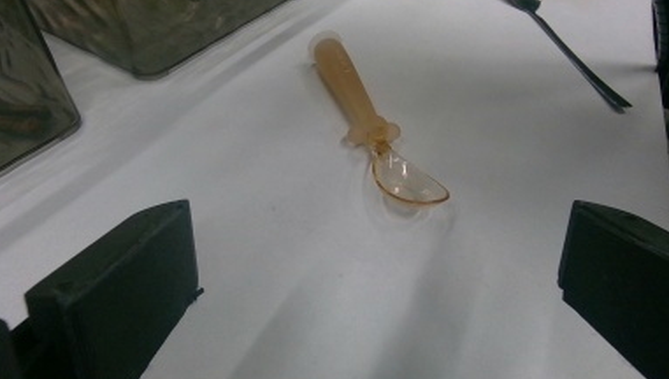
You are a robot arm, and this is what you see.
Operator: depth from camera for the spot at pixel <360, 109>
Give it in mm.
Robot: about 196 mm
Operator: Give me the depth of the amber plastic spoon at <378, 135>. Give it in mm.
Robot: about 186 mm
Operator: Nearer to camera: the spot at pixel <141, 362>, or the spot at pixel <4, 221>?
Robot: the spot at pixel <141, 362>
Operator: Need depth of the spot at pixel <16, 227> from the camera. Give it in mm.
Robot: about 141 mm
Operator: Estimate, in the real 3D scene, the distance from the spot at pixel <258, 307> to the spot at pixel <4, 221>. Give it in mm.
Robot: about 100 mm
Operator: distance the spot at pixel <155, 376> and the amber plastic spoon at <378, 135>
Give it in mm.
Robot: about 132 mm
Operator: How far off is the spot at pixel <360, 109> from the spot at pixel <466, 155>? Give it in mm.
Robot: about 59 mm
